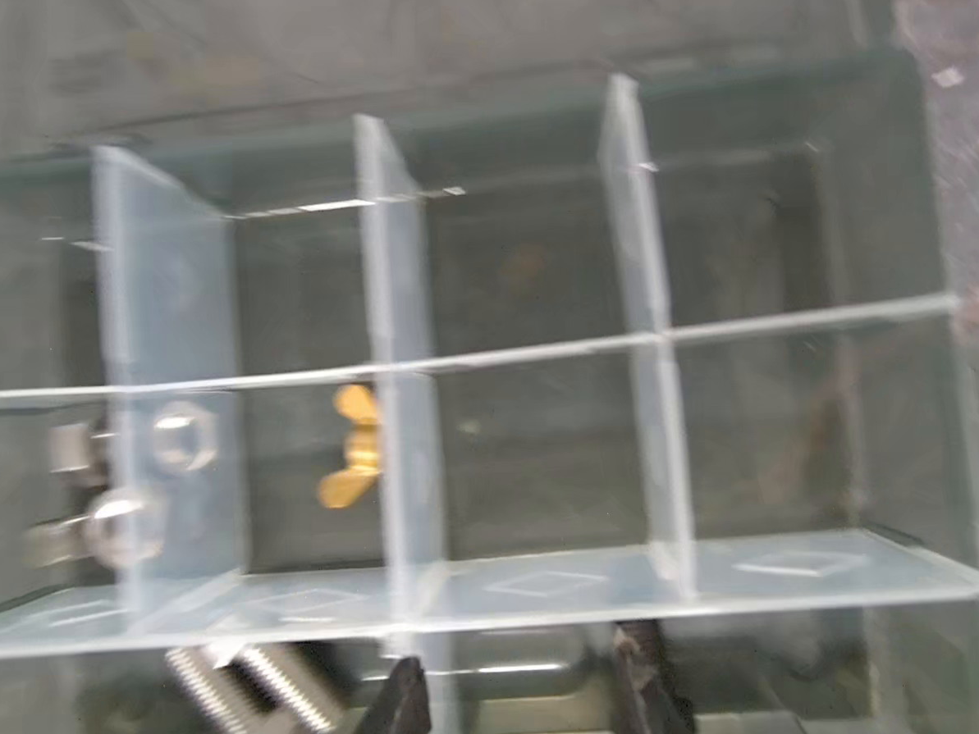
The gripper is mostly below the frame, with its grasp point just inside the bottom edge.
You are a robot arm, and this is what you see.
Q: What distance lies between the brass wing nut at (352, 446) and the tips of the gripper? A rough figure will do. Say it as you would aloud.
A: One hundred thirteen millimetres.
